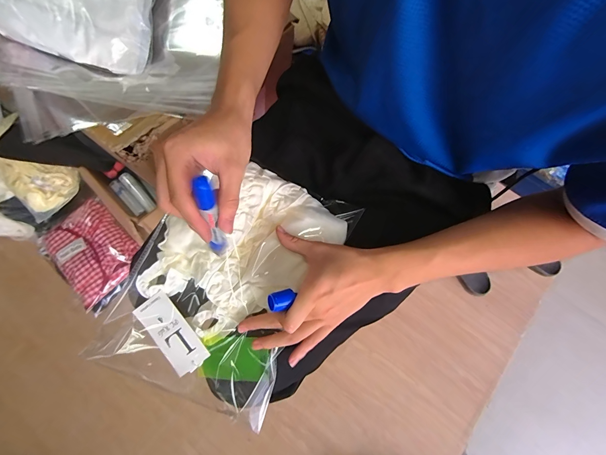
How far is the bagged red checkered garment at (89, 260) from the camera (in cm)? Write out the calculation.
Edges: (65, 218), (119, 284)
True size ≈ 25.8 cm
Size in pixels = sqrt((119 - 65)^2 + (284 - 218)^2) = 85 px
Focal length ≈ 300 px
Distance from the camera = focal length * true size / size in pixels = 300 * 25.8 / 85 = 91.1 cm
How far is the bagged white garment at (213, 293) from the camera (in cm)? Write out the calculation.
Edges: (267, 170), (169, 391)
True size ≈ 30.9 cm
Size in pixels = sqrt((267 - 169)^2 + (391 - 170)^2) = 242 px
Distance from the camera = focal length * true size / size in pixels = 300 * 30.9 / 242 = 38.3 cm
